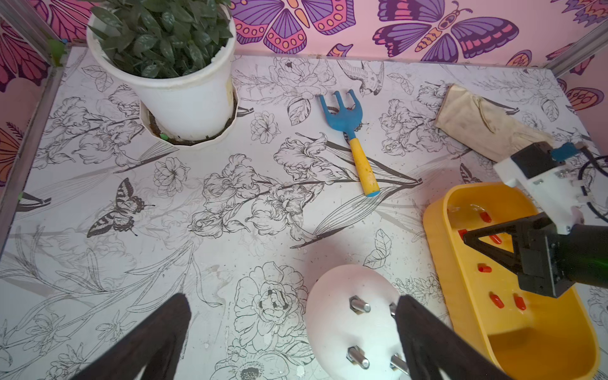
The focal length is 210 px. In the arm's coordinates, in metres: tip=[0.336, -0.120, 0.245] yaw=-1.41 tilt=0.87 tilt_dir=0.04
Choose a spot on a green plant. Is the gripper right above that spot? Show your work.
Green plant: pixel (168, 41)
Where the gripper would land: (272, 289)
Offset right in the image ≈ -0.126 m
Offset up in the image ≈ 0.236 m
Image right, in the arm's axes = (cos(yaw), sin(yaw)) = (cos(-1.41), sin(-1.41)) = (0.160, -0.987)
Image up, in the arm's axes = (-sin(yaw), cos(yaw)) = (0.987, 0.160)
Move = offset right · image right + offset up · image up = -0.126 · (0.160, -0.987) + 0.236 · (0.987, 0.160) = (0.213, 0.162) m
Target = tip + move = (0.336, -0.120) + (0.213, 0.162) = (0.549, 0.042) m
Length of the move = √(0.213² + 0.162²) = 0.268 m
Lined up (within 0.02 m)? 0.268 ≥ 0.02, so no
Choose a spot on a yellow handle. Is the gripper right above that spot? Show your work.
Yellow handle: pixel (364, 166)
Where the gripper would land: (272, 289)
Offset right in the image ≈ 0.151 m
Offset up in the image ≈ 0.181 m
Image right, in the arm's axes = (cos(yaw), sin(yaw)) = (cos(-1.41), sin(-1.41)) = (0.160, -0.987)
Image up, in the arm's axes = (-sin(yaw), cos(yaw)) = (0.987, 0.160)
Move = offset right · image right + offset up · image up = 0.151 · (0.160, -0.987) + 0.181 · (0.987, 0.160) = (0.203, -0.120) m
Target = tip + move = (0.336, -0.120) + (0.203, -0.120) = (0.539, -0.240) m
Length of the move = √(0.203² + (-0.120)²) = 0.236 m
Lined up (within 0.02 m)? 0.236 ≥ 0.02, so no
